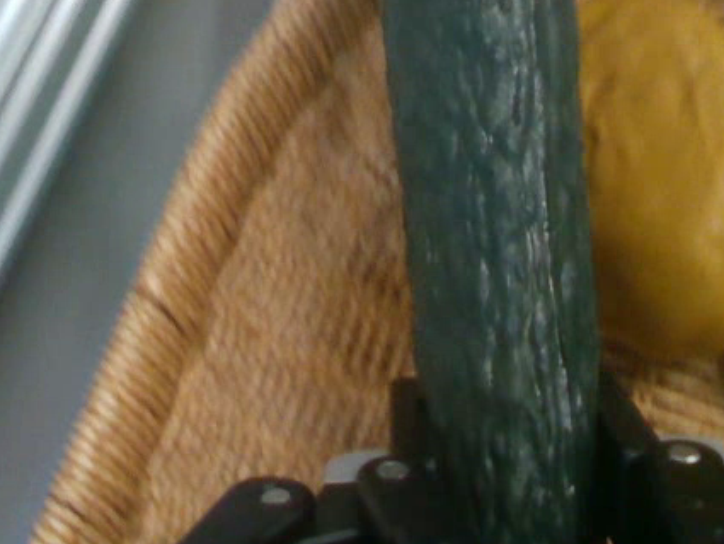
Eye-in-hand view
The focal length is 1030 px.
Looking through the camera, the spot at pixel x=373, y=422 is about 26.3 centimetres away.
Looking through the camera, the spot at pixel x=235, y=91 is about 24.3 centimetres away.
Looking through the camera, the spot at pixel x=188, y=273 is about 23.7 centimetres away.
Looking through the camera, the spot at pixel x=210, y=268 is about 24.4 centimetres away.
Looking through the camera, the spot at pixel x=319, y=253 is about 26.7 centimetres away.
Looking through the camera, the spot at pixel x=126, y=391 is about 22.5 centimetres away.
